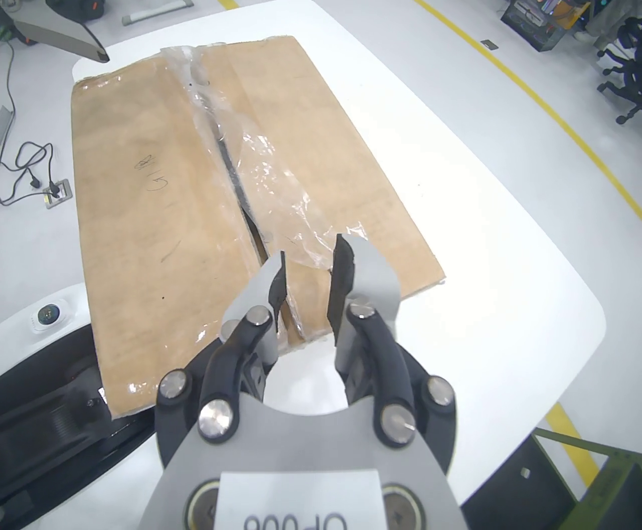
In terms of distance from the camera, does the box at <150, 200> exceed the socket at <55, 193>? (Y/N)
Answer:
N
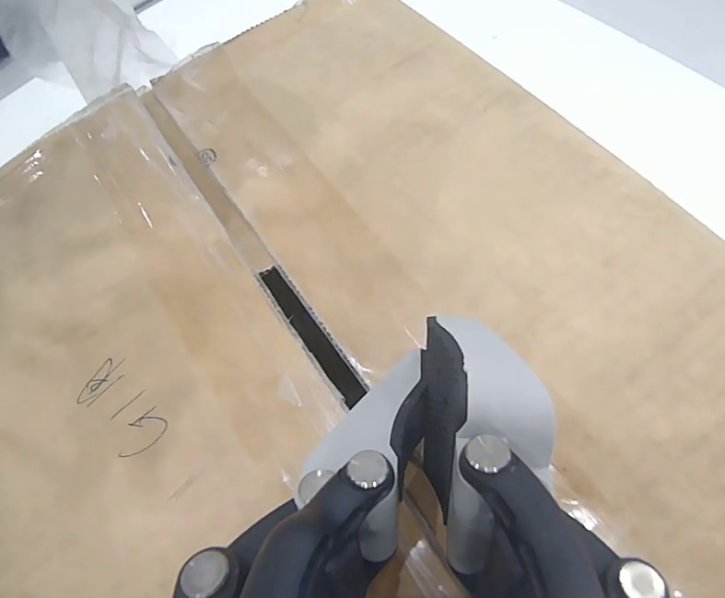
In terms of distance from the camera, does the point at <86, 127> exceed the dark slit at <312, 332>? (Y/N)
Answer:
Y
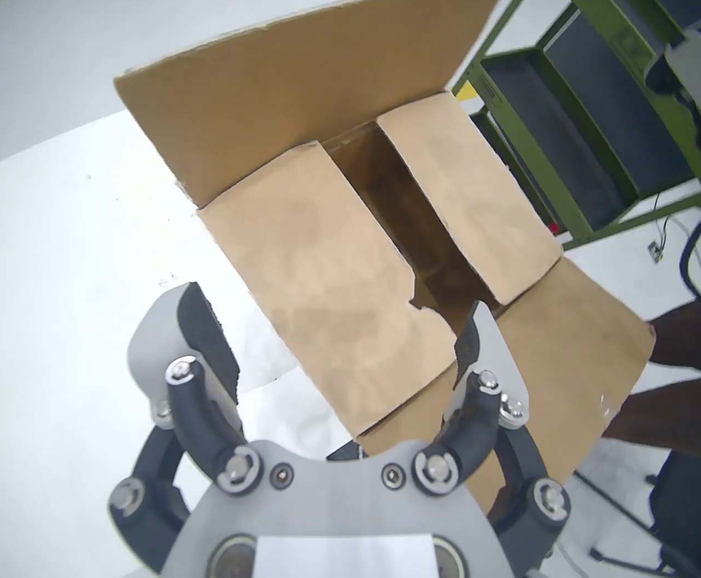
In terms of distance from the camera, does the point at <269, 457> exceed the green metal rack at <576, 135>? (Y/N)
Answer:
N
